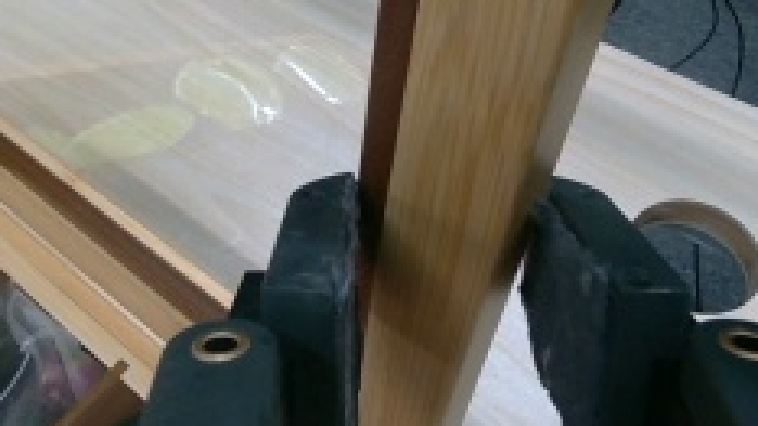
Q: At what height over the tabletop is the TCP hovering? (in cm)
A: I'd estimate 14.3 cm.
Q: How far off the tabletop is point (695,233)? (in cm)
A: It's 0.0 cm up.
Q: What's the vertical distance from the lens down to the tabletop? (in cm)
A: It's 24.0 cm up.
